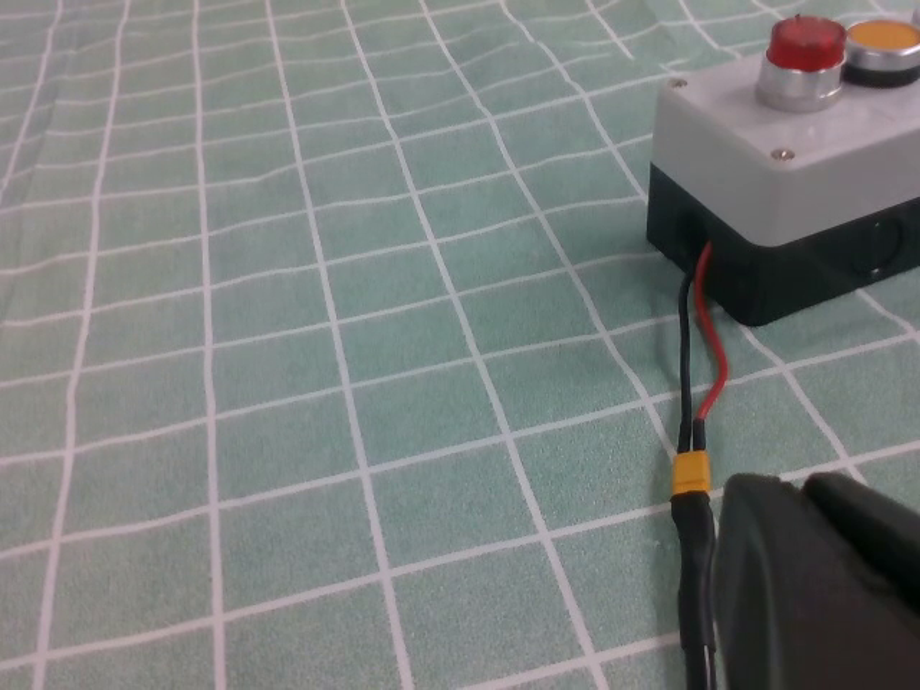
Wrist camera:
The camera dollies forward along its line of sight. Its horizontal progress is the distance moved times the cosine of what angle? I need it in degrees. roughly 42 degrees
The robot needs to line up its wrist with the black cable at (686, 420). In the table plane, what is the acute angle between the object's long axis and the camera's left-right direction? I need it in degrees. roughly 79 degrees
